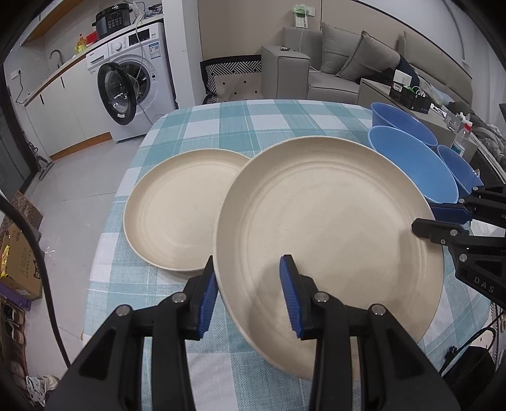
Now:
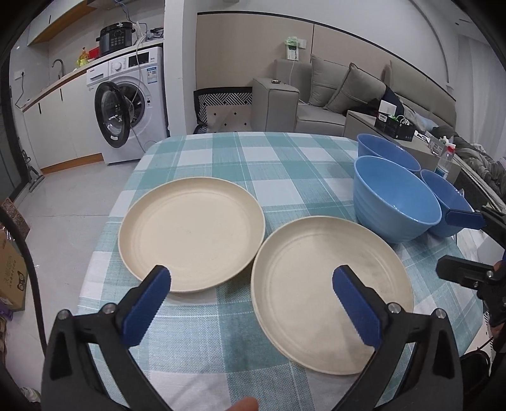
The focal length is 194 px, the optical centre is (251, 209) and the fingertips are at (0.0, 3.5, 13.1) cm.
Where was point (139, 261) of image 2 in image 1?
[145, 240]
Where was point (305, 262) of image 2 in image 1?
[319, 236]
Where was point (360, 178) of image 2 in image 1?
[374, 149]
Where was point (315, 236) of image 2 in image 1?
[329, 208]
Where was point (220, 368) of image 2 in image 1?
[224, 348]
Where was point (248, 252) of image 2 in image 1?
[258, 225]
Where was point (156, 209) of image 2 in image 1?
[161, 184]
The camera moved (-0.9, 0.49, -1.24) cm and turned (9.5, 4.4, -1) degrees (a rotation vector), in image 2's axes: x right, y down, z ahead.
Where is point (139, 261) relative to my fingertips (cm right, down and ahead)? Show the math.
In image 1: (145, 240)
Lens distortion: too large to triangulate
Depth by eye: about 20.8 cm
Right of the camera: about -14.2 cm
Down from the camera: about 6.5 cm
From the fingertips = (right, down, depth) - fingertips = (-14.2, 6.5, 20.8) - (0.0, 3.5, 13.1) = (-14.2, 3.0, 7.7) cm
Between the fingers? no
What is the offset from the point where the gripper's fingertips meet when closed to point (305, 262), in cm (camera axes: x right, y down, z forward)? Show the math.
In image 1: (319, 236)
Lens distortion: small
Without the rotation = (319, 236) rotated by (-9.5, -4.4, 1) degrees = (304, 270)
Disparity in y = 270 - 262 = 8 px, too small to triangulate
Depth by eye: about 22.4 cm
Right of the camera: about 6.5 cm
Down from the camera: about 6.4 cm
From the fingertips = (right, down, depth) - fingertips = (6.5, 6.4, 22.4) - (0.0, 3.5, 13.1) = (6.5, 2.9, 9.3) cm
Between the fingers? no
